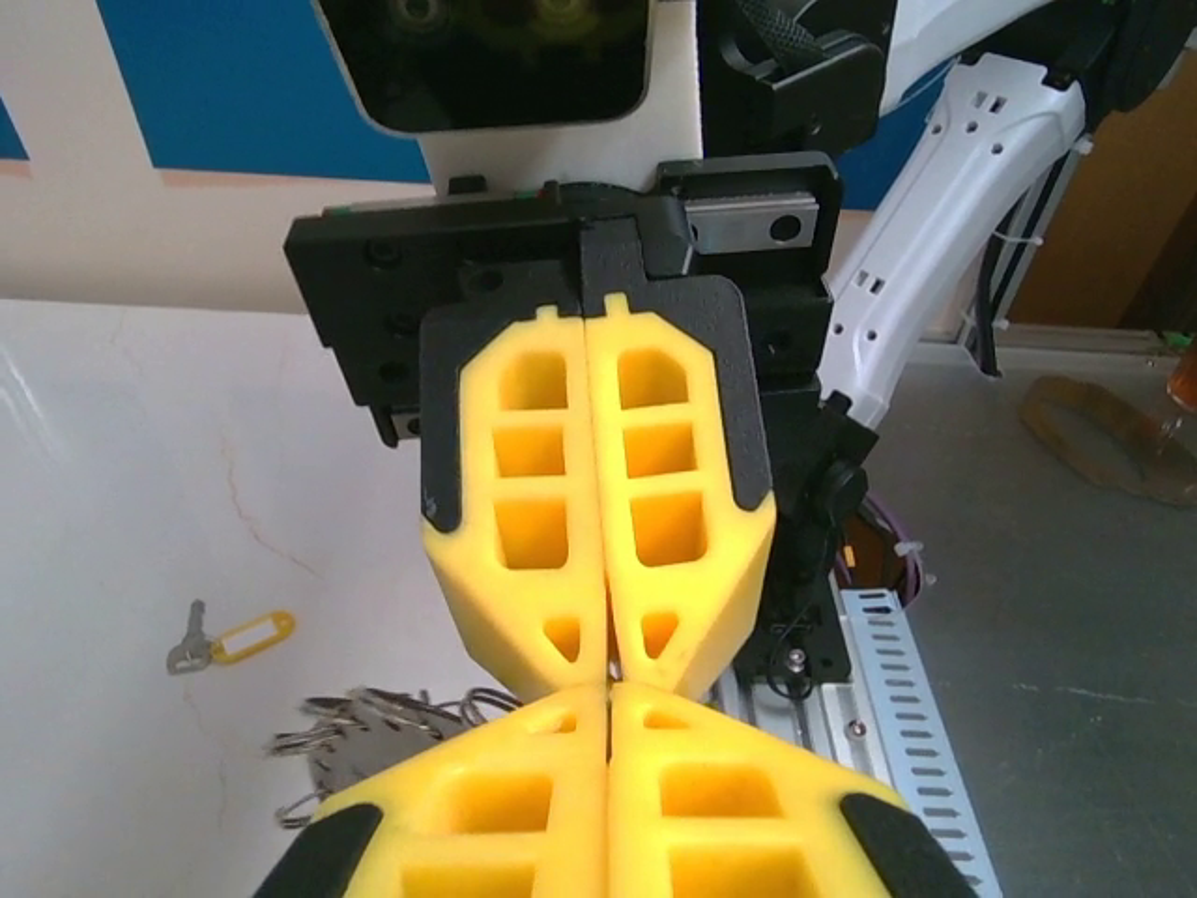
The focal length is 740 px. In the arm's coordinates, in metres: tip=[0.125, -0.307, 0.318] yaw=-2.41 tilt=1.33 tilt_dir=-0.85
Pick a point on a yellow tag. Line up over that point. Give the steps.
Yellow tag: at (272, 627)
Where the gripper would land: below the image
Error right in the image ≈ -0.199 m
Error up in the image ≈ 0.230 m
Image right, in the arm's axes = (cos(yaw), sin(yaw)) = (cos(-2.41), sin(-2.41)) = (-0.744, -0.668)
Image up, in the arm's axes = (-sin(yaw), cos(yaw)) = (0.668, -0.744)
Move = error right × image right + error up × image up = -0.199 × (-0.744, -0.668) + 0.230 × (0.668, -0.744) = (0.302, -0.038) m
Goal = tip + move = (0.125, -0.307) + (0.302, -0.038) = (0.427, -0.345) m
Length of the move = √(0.302² + (-0.038)²) = 0.304 m
Lined up before the move (within 0.02 m)? 0.304 ≥ 0.02, so no
